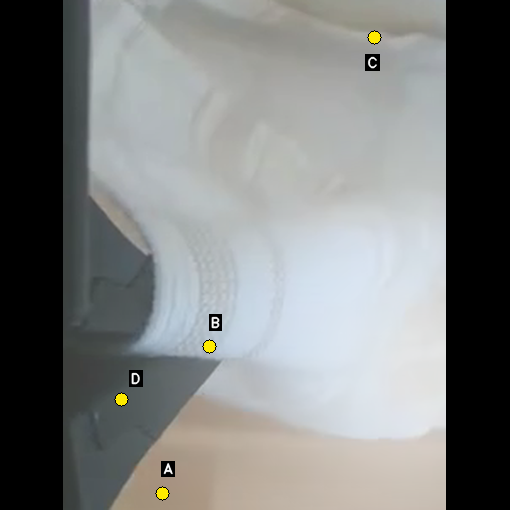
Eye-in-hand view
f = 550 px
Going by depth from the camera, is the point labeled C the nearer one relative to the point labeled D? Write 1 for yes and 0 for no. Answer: 0
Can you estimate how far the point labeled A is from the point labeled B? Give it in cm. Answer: 23.3 cm
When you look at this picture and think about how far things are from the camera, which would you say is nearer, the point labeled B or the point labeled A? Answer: the point labeled B
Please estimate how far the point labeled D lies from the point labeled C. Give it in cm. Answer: 29.4 cm
